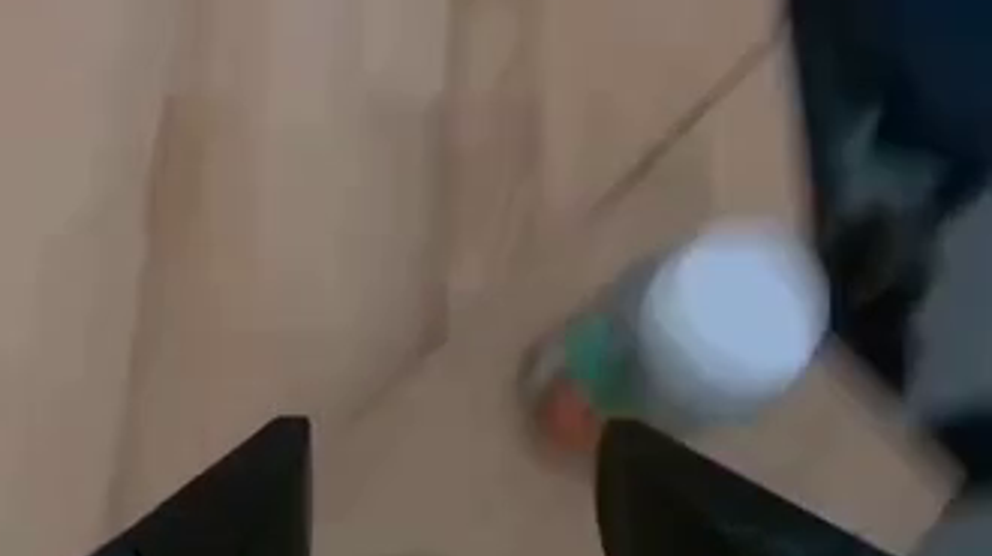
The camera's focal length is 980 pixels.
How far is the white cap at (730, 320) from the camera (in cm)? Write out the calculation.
True span ≈ 5.0 cm
Edges: (682, 251), (780, 391)
Span in pixels = √((780 − 682)² + (391 − 251)²) = 171 px
Depth = focal length × true span ÷ span in pixels = 980 × 5.0 ÷ 171 = 28.7 cm
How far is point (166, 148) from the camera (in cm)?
44.5
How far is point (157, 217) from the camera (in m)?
0.432
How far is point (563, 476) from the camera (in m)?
0.385
